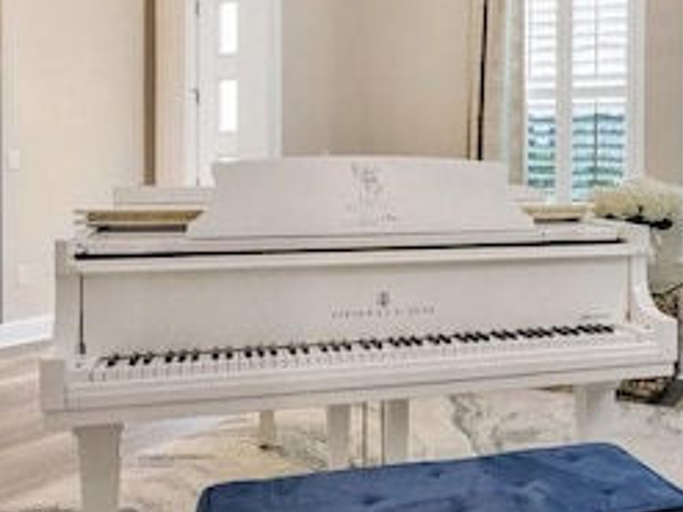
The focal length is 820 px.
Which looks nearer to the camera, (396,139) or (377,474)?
(377,474)

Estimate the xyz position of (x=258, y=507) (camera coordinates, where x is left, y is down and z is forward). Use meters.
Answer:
(0.14, 0.46, 1.58)

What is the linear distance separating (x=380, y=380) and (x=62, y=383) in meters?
0.68

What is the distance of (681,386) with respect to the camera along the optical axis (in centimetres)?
404

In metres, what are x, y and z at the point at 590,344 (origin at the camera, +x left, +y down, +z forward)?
(-0.66, 0.23, 2.09)

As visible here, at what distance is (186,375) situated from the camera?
1.93 metres

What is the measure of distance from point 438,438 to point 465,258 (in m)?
1.51

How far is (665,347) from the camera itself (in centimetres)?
212

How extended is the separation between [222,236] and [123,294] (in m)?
0.26

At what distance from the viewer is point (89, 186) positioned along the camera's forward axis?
6252 mm

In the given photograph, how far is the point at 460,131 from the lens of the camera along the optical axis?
4.92m

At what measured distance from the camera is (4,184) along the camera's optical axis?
576cm

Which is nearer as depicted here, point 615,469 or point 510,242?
point 615,469

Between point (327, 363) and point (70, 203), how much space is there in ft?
15.1

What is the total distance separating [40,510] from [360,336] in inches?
56.4

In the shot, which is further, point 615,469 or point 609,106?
point 609,106

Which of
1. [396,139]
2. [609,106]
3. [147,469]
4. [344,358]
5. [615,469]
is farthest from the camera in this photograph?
[396,139]

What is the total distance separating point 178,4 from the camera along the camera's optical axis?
642 centimetres

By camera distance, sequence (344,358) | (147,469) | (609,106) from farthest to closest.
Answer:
(609,106), (147,469), (344,358)

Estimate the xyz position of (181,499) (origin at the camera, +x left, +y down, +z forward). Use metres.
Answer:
(0.51, 0.82, 2.99)

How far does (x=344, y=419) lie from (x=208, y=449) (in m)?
1.00

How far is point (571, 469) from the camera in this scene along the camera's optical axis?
1.67m

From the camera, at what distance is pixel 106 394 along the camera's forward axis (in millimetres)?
1916
